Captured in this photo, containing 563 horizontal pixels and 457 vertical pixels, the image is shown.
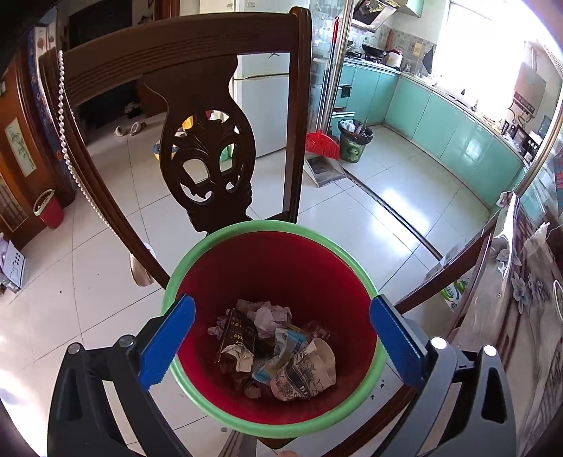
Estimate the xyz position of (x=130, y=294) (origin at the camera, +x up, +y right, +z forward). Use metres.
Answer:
(-0.282, -0.739, 0.840)

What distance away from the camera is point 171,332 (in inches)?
3.16

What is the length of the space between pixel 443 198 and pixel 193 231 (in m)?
1.969

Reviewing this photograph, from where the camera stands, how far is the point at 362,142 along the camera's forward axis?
1.417m

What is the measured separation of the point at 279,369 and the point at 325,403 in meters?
0.093

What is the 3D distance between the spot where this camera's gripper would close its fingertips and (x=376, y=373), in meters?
0.134

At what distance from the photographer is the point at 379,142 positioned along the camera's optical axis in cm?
191.4

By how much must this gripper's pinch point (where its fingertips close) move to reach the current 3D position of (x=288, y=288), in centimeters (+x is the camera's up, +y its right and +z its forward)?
(-4.9, 0.9, 22.3)

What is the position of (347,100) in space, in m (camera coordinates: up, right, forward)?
(1.240, 0.586, 1.611)

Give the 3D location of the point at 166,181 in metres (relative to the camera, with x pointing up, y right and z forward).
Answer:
(0.084, -0.173, 0.284)

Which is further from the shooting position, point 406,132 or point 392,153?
point 406,132

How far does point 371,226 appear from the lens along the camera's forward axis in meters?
1.208

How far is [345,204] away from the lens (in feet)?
4.256

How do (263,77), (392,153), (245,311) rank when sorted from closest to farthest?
(245,311)
(263,77)
(392,153)

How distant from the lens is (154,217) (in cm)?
112.3

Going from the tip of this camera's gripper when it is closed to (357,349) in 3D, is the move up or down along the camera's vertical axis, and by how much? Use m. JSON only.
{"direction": "down", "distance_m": 0.102}

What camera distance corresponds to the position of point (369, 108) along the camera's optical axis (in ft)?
6.168

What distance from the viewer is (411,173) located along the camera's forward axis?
1.639 metres

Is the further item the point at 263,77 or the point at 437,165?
the point at 437,165

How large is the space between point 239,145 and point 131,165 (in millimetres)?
1660

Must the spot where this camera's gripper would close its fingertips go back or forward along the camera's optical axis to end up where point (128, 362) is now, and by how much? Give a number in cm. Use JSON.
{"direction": "back", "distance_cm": 7.9}

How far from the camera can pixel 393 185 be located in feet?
4.869

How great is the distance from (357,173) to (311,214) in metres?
0.611

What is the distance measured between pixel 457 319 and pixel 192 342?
399mm

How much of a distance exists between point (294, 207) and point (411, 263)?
93.4 centimetres

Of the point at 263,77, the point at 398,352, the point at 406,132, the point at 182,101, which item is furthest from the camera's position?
the point at 406,132

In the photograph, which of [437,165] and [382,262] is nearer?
[382,262]
